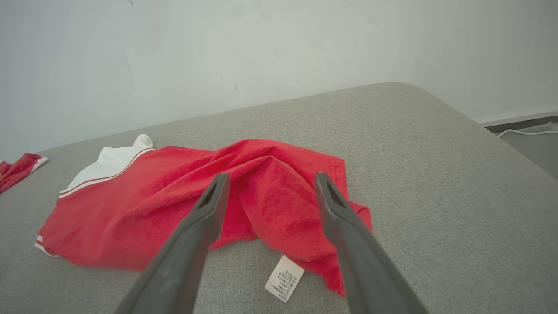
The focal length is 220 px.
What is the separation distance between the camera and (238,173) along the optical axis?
0.211 metres

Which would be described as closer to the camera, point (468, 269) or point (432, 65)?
point (468, 269)

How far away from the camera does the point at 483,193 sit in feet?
0.754

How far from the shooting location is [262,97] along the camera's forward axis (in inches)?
24.81

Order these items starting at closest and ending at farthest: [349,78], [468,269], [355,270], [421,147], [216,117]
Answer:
[355,270]
[468,269]
[421,147]
[216,117]
[349,78]

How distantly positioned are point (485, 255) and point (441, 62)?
61.9 centimetres

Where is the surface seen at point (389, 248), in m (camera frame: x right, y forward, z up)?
(0.108, 0.204, -0.090)

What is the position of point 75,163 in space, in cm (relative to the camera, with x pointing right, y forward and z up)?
(-38.4, 39.2, -1.6)

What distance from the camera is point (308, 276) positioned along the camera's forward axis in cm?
19.8

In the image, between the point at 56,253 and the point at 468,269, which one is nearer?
the point at 468,269

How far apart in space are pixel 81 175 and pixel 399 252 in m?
0.444

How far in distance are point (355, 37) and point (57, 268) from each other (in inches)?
27.79

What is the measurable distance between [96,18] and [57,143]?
0.455 meters

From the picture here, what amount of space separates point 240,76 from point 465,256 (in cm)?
57.7

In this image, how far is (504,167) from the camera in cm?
25.4

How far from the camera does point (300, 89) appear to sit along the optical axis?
62.4 cm

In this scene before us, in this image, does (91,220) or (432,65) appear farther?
(432,65)

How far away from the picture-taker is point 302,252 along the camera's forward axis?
17.9 cm

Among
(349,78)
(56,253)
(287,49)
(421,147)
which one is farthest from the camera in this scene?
(349,78)

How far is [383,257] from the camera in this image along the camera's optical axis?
6.5cm

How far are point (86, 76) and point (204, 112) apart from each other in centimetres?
31.9

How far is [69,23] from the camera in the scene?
47.9 centimetres

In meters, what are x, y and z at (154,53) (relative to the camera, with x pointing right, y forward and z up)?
(-0.316, 0.537, 0.259)
